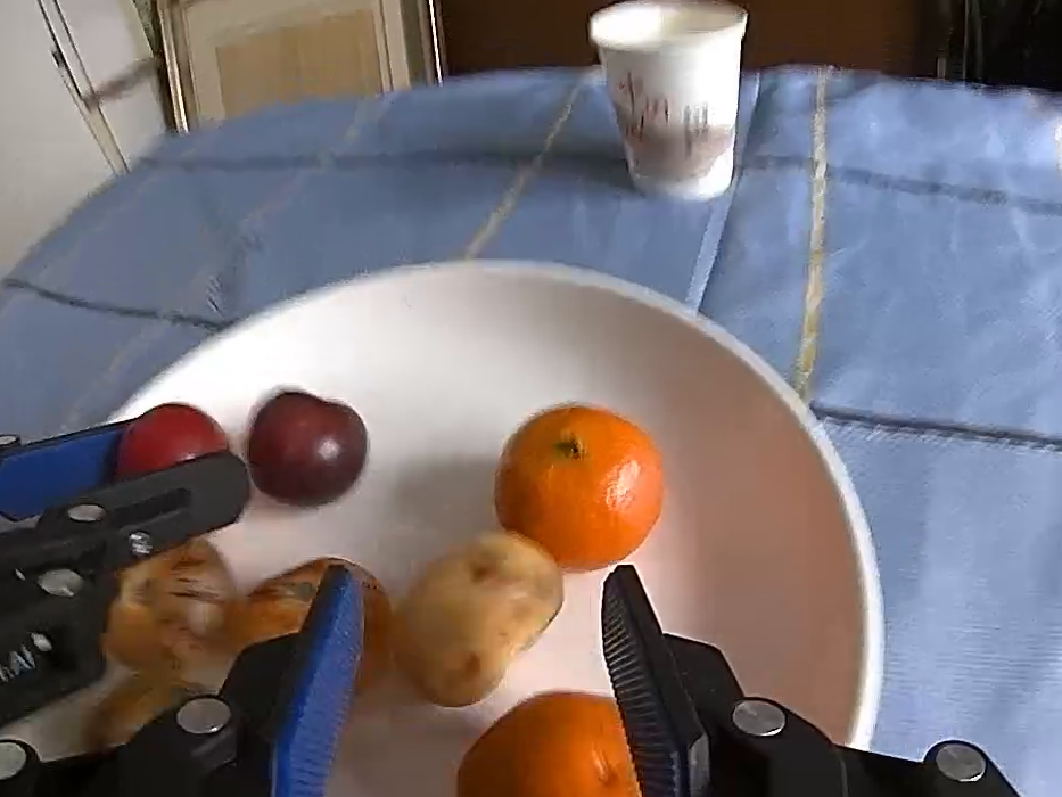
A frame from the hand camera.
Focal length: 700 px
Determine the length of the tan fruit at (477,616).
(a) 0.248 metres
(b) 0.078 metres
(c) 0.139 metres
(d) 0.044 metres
d
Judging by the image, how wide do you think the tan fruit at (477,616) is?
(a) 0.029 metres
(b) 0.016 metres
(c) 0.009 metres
a
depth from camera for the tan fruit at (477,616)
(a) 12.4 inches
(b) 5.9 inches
b
